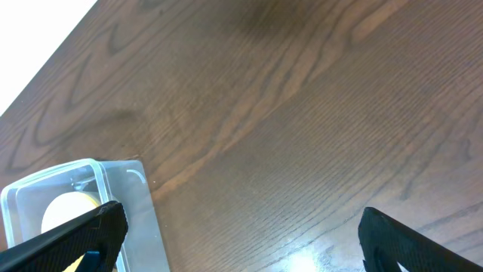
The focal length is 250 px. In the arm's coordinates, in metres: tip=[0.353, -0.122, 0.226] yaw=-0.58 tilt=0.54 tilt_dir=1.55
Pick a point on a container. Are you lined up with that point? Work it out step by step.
Container: pixel (109, 178)
Going straight down, the gripper lands at: (294, 166)
Error right in the picture: about -0.219 m
Error up in the picture: about -0.017 m
Picture right, in the arm's axes = (cos(yaw), sin(yaw)) = (cos(-0.58), sin(-0.58)) = (0.836, -0.548)
Picture up, in the arm's axes = (-sin(yaw), cos(yaw)) = (0.548, 0.836)
Move = error right * picture right + error up * picture up = -0.219 * (0.836, -0.548) + (-0.017) * (0.548, 0.836) = (-0.192, 0.106) m
New position = tip + move = (0.353, -0.122) + (-0.192, 0.106) = (0.161, -0.016) m
Length of the move = sqrt((-0.192)^2 + 0.106^2) = 0.219 m
Lined up (within 0.02 m)? 0.219 >= 0.02, so no
